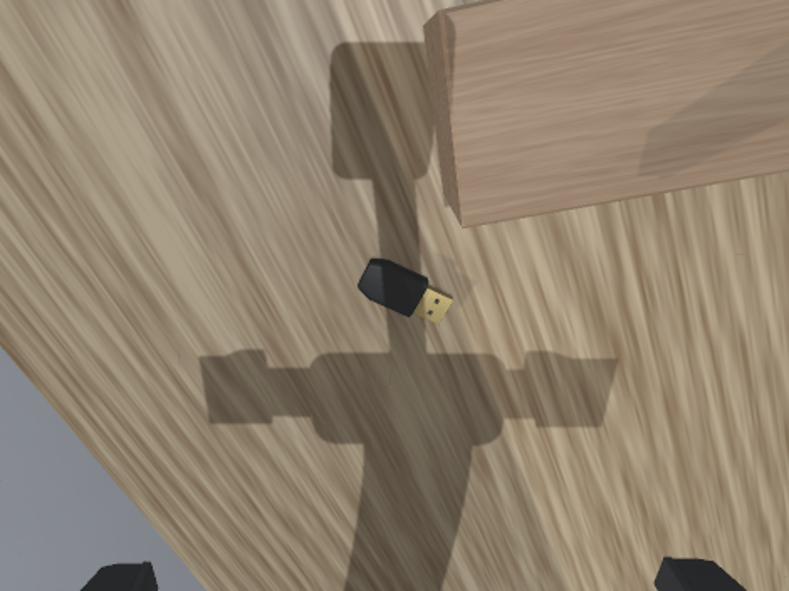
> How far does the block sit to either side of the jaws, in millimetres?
Right 52 mm
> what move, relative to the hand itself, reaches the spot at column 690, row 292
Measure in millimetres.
Right 121 mm; up 14 mm; forward 112 mm
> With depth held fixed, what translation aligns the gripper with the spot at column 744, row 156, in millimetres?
Right 91 mm; up 73 mm
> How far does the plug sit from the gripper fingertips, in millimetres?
110 mm
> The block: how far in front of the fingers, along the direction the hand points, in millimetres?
68 mm
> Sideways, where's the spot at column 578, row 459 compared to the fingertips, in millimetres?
Right 93 mm
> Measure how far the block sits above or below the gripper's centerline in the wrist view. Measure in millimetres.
Up 87 mm
